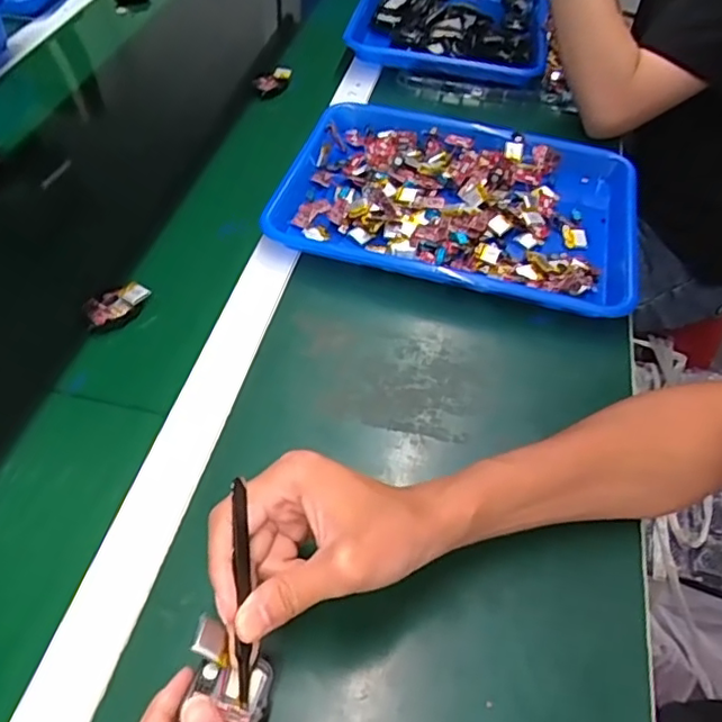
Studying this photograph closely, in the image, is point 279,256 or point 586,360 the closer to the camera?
point 586,360

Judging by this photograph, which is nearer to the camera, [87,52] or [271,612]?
[271,612]

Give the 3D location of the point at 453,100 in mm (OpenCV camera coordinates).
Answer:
(114, -321, 800)

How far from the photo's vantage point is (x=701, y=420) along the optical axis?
15.98 inches

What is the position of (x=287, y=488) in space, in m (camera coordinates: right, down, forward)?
(-0.038, 0.066, 0.335)

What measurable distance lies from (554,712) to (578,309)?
30.5 cm

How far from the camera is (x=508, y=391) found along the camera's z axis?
1.670 feet

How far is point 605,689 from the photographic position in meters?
0.374

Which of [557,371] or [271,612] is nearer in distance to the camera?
[271,612]

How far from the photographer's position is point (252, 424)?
1.542 feet

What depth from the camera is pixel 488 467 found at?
37.4 centimetres

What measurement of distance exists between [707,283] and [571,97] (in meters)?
0.328

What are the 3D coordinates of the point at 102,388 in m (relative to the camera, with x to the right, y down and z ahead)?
(-0.195, 0.021, 0.490)

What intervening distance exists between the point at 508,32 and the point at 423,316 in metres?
0.496

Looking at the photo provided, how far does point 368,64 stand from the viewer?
0.808 m

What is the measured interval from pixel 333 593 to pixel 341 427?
169 millimetres

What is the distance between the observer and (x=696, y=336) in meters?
0.945

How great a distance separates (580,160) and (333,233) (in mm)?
283

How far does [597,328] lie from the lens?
545mm

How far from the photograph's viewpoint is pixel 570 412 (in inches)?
19.35

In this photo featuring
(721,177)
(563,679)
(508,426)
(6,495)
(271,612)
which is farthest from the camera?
(721,177)

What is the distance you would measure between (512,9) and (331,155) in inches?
17.15

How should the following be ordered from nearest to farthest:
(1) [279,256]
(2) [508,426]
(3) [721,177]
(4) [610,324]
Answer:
1. (2) [508,426]
2. (4) [610,324]
3. (1) [279,256]
4. (3) [721,177]
